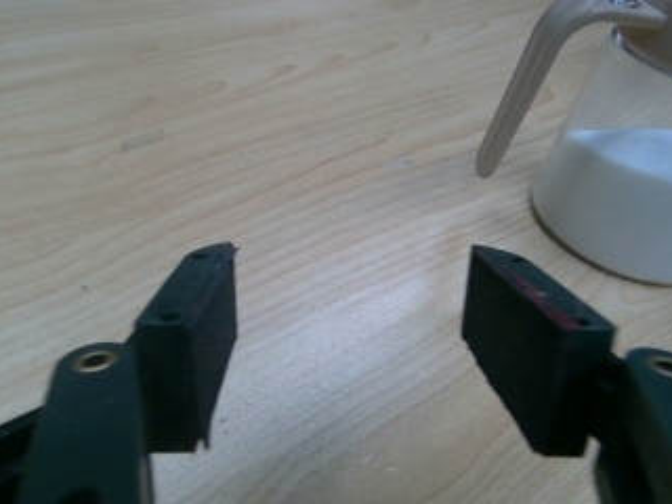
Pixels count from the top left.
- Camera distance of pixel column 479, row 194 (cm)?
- Pixel column 479, row 194 is at a depth of 21.6 cm.
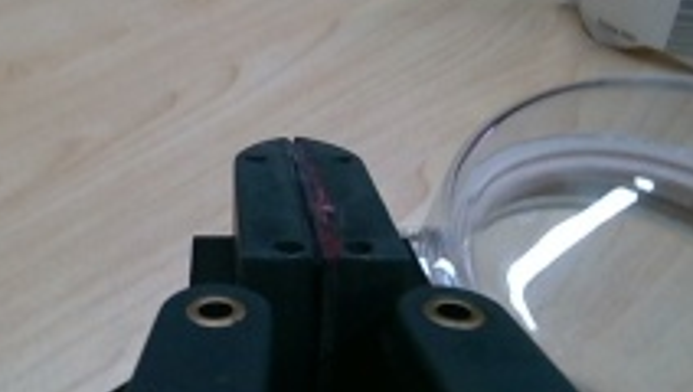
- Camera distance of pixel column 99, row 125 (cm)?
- Pixel column 99, row 125 is at a depth of 27.7 cm.
